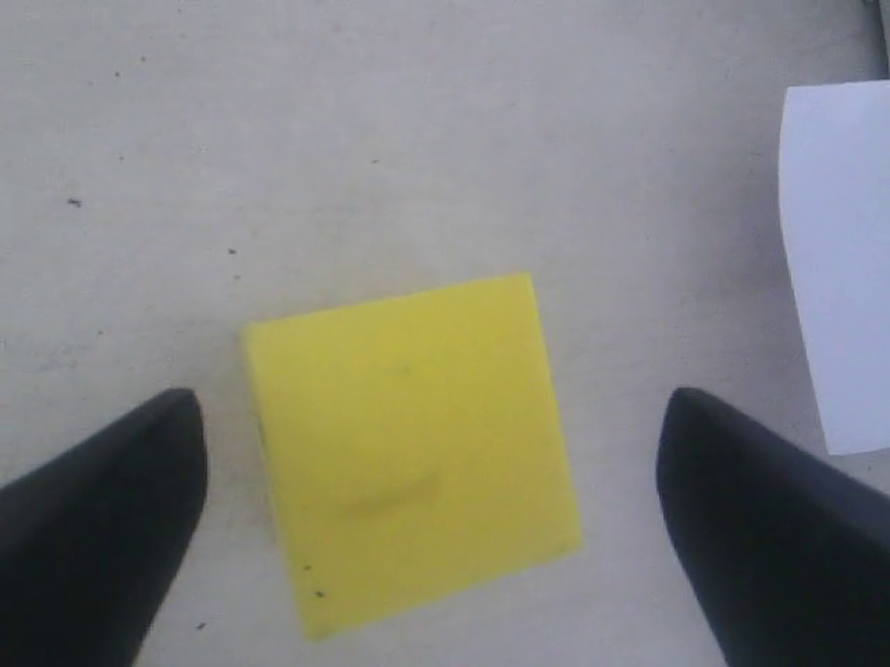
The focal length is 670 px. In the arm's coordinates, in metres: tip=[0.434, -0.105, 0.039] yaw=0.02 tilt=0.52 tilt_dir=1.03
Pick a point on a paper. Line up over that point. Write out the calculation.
Paper: pixel (836, 125)
Where the gripper would land: (419, 452)
Error right in the picture ~ 0.136 m
Error up in the picture ~ 0.090 m
Picture right, in the arm's axes = (cos(yaw), sin(yaw)) = (cos(0.02), sin(0.02)) = (1.000, 0.020)
Picture up, in the arm's axes = (-sin(yaw), cos(yaw)) = (-0.020, 1.000)
Move = error right * picture right + error up * picture up = 0.136 * (1.000, 0.020) + 0.090 * (-0.020, 1.000) = (0.134, 0.093) m
Goal = tip + move = (0.434, -0.105) + (0.134, 0.093) = (0.568, -0.012) m
Distance to move = sqrt(0.134**2 + 0.093**2) = 0.163 m
Lined up before moving (within 0.02 m)? 0.163 >= 0.02, so no
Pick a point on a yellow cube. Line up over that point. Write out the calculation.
Yellow cube: pixel (419, 466)
Where the gripper would land: (419, 452)
Error right in the picture ~ 0.000 m
Error up in the picture ~ -0.003 m
Picture right, in the arm's axes = (cos(yaw), sin(yaw)) = (cos(0.02), sin(0.02)) = (1.000, 0.020)
Picture up, in the arm's axes = (-sin(yaw), cos(yaw)) = (-0.020, 1.000)
Move = error right * picture right + error up * picture up = 0.000 * (1.000, 0.020) + (-0.003) * (-0.020, 1.000) = (0.000, -0.003) m
Goal = tip + move = (0.434, -0.105) + (0.000, -0.003) = (0.434, -0.108) m
Distance to move = sqrt(0.000**2 + (-0.003)**2) = 0.003 m
Lined up before moving (within 0.02 m)? 0.003 < 0.02, so yes
